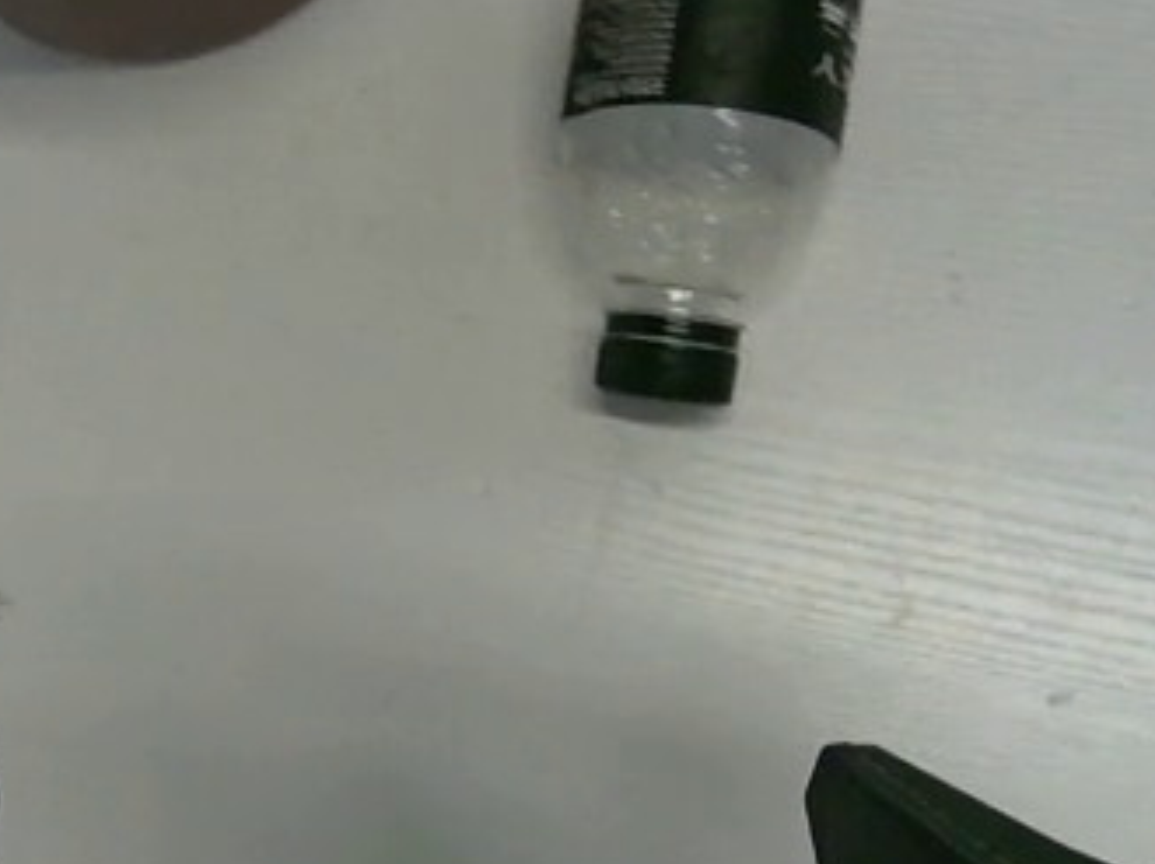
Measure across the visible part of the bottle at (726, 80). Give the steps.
Physical size ≈ 5.7 cm
Opposite edges: (575, 57), (845, 98)
Size in the image = √((845 - 575)² + (98 - 57)²) = 273 px
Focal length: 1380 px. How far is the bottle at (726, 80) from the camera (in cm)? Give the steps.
Distance = focal length × physical size / size in the image = 1380 × 5.7 / 273 = 28.8 cm
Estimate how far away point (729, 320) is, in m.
0.327
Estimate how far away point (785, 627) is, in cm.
32.2
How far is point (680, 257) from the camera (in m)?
0.296
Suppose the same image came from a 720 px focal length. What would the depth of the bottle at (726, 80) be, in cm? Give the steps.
Distance = focal length × physical size / size in the image = 720 × 5.7 / 273 = 15.0 cm
